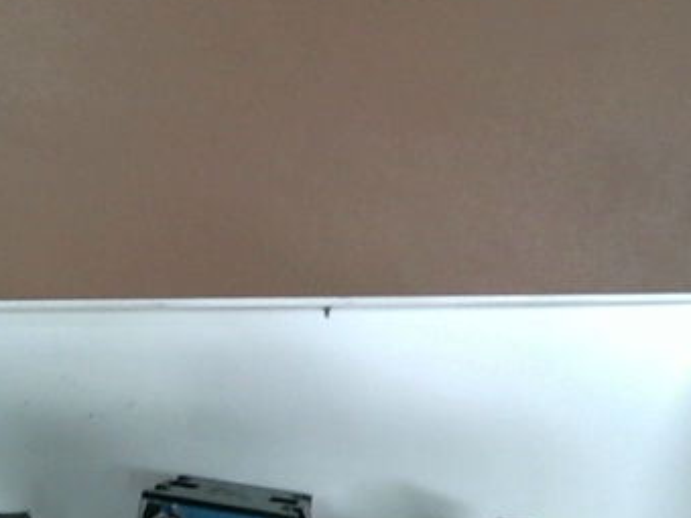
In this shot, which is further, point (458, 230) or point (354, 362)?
point (458, 230)

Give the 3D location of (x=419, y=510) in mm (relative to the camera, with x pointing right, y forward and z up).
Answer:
(18, 192, -61)

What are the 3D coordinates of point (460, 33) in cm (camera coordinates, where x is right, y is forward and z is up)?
(5.9, 40.5, 11.6)

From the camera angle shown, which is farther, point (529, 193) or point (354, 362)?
point (529, 193)

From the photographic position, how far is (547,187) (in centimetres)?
39.6

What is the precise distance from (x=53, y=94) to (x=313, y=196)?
0.503 feet

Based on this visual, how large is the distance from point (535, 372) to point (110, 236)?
0.939ft

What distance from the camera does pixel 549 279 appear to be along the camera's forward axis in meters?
0.393

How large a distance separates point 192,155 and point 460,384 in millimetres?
264

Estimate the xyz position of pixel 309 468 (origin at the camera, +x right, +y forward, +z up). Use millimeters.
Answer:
(-9, 193, -51)

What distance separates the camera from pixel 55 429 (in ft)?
0.652

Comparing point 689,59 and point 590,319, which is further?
point 689,59

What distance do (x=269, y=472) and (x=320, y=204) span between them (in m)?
0.225

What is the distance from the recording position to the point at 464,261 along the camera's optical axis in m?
0.397

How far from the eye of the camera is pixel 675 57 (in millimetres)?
395

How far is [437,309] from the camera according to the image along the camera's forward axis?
18.3cm

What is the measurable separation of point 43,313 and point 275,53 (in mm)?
251

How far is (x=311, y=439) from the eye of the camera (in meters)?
0.192

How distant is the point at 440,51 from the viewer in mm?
405

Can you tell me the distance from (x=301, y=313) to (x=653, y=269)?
0.850 feet

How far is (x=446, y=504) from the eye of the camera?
0.191m
